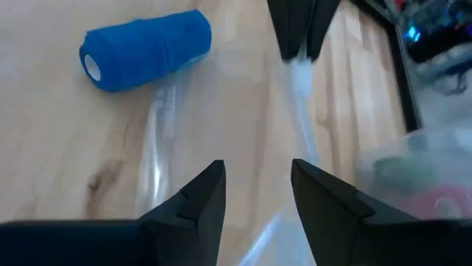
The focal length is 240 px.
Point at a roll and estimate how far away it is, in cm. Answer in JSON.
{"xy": [131, 52], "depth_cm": 16.4}
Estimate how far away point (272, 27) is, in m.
0.325
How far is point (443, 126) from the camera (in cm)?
24.7
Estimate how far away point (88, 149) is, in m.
0.170
